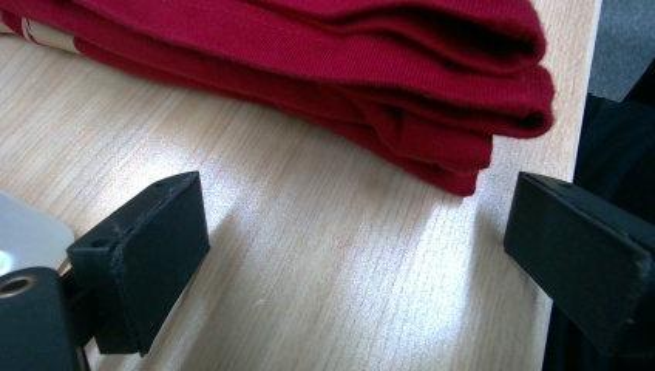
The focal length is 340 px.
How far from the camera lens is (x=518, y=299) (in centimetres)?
9.5

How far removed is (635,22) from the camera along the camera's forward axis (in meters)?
1.010

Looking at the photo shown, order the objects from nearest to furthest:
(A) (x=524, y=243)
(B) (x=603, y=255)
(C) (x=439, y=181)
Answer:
(B) (x=603, y=255) < (A) (x=524, y=243) < (C) (x=439, y=181)

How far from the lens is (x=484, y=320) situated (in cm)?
9.3

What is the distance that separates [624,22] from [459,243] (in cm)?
135.1

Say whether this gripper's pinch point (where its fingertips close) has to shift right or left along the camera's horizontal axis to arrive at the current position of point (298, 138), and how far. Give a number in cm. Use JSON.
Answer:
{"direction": "left", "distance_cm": 1.9}

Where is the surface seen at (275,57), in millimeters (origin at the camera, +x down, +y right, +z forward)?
(-30, -12, 79)

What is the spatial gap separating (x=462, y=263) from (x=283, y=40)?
7.9cm

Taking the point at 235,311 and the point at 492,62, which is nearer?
the point at 492,62

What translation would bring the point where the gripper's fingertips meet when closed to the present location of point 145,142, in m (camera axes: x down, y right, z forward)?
(-0.022, -0.072, 0.000)

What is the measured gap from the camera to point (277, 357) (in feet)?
0.292

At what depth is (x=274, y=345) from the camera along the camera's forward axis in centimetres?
9.0

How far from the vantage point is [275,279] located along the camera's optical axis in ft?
0.317

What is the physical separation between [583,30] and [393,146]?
11.0 centimetres

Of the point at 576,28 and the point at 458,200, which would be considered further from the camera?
the point at 576,28

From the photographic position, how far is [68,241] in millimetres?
94

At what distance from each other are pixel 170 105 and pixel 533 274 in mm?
124

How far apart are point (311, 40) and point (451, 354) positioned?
3.49 inches

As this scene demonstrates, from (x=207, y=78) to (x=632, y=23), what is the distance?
139.1cm

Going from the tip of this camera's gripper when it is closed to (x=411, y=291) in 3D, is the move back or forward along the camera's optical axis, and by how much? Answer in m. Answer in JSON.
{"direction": "back", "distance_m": 0.018}

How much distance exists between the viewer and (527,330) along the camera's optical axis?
9.2cm

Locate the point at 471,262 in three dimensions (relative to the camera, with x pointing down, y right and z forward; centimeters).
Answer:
(2.3, 4.3, 9.9)

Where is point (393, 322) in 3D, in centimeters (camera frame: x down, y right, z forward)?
(3.8, 1.8, 9.2)

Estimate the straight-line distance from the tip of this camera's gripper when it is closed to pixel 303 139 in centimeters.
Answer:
2.9

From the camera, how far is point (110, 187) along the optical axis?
0.353 feet

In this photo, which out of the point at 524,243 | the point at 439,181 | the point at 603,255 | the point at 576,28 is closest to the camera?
the point at 603,255
